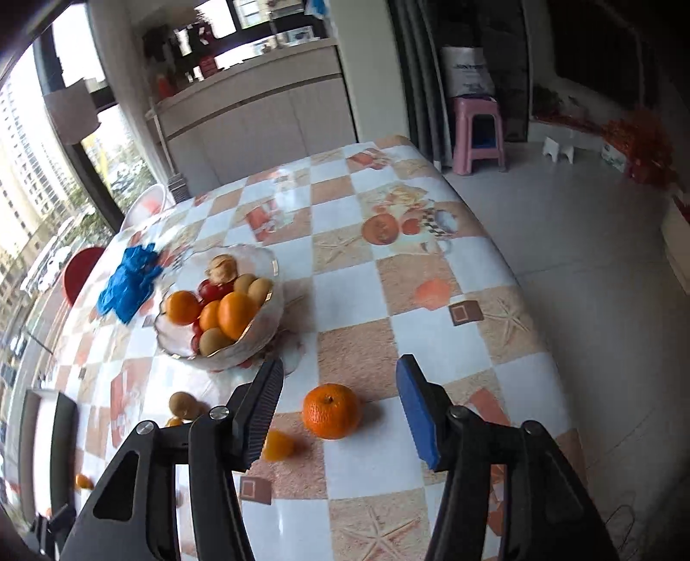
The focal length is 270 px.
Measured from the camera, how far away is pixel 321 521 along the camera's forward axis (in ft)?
0.41

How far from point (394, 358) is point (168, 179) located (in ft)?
5.13

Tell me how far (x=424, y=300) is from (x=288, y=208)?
0.782ft

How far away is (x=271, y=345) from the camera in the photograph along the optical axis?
0.724ft

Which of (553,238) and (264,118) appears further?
(264,118)

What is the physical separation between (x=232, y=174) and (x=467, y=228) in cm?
153.7

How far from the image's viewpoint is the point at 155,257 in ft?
1.20

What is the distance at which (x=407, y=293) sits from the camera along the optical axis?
0.718ft

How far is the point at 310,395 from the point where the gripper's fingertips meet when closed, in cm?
4.1

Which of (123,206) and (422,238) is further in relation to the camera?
(123,206)

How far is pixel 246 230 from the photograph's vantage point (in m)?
0.34

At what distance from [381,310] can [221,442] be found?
0.562 ft

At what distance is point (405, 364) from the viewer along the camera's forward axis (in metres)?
0.11

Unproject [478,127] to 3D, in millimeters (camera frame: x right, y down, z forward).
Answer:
(798, -952, 1135)

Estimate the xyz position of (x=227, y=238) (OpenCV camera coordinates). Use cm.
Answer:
(-15.7, -7.8, 34.4)

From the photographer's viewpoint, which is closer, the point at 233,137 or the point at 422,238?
the point at 422,238

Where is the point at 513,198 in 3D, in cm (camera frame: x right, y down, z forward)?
(93.5, -51.5, 112.5)

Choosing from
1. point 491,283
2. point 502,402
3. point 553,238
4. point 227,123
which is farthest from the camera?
point 227,123

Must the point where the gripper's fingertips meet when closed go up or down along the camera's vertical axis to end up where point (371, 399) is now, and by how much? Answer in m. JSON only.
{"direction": "down", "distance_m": 0.036}

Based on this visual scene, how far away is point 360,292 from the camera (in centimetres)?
23.5

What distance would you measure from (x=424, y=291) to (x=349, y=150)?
35.0 centimetres

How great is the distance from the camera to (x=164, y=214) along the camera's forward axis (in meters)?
0.48

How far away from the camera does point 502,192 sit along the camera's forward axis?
1.17 metres

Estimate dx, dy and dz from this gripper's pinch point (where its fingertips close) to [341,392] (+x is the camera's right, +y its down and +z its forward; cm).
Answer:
(0.0, 2.2, 2.4)

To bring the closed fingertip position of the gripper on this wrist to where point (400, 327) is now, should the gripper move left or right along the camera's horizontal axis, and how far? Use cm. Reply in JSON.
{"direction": "right", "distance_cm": 4.7}

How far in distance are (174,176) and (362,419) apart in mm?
1547

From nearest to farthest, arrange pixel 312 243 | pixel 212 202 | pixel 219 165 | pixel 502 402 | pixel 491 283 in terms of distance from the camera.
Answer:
pixel 502 402 < pixel 491 283 < pixel 312 243 < pixel 212 202 < pixel 219 165
